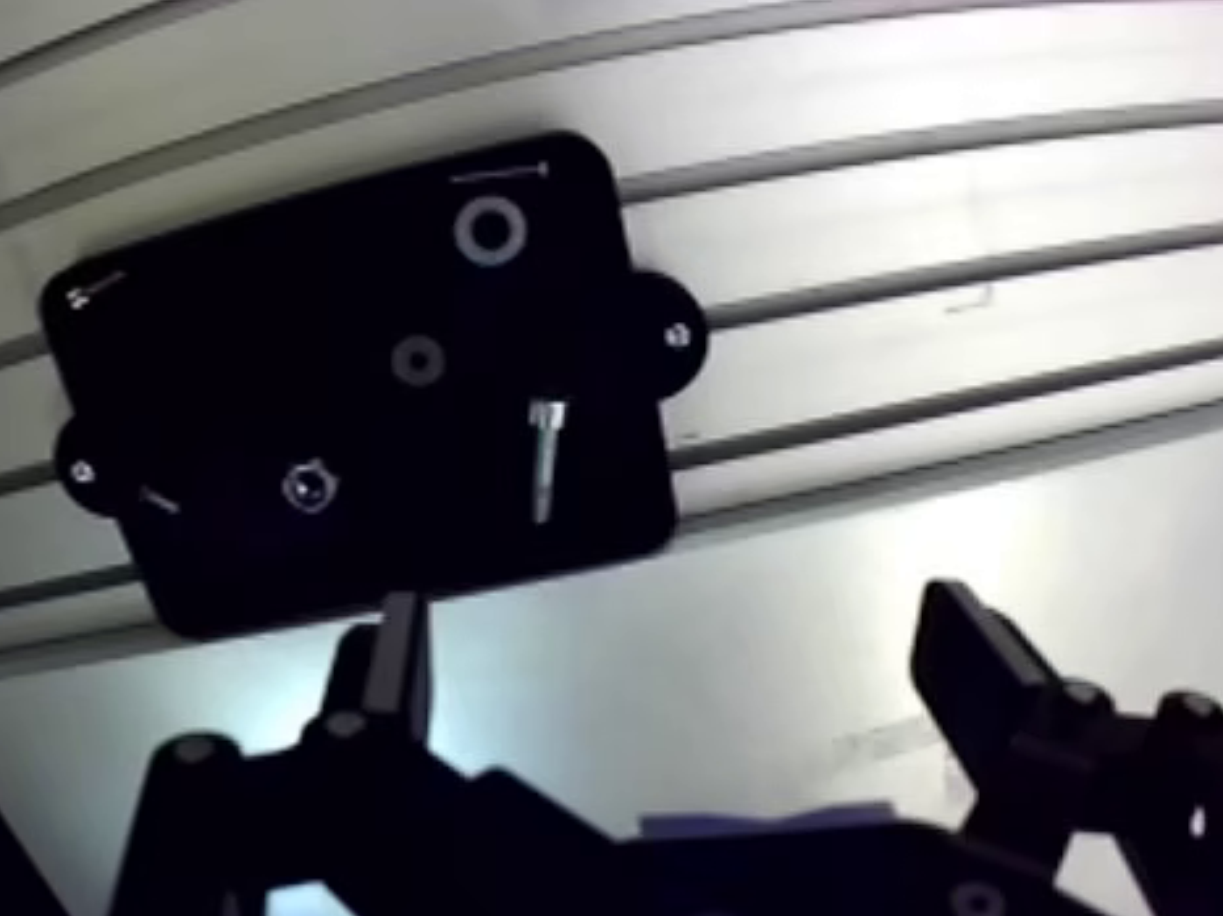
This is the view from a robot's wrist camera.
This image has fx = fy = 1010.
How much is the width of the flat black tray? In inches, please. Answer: 6.0
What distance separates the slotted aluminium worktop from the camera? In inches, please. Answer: 13.1
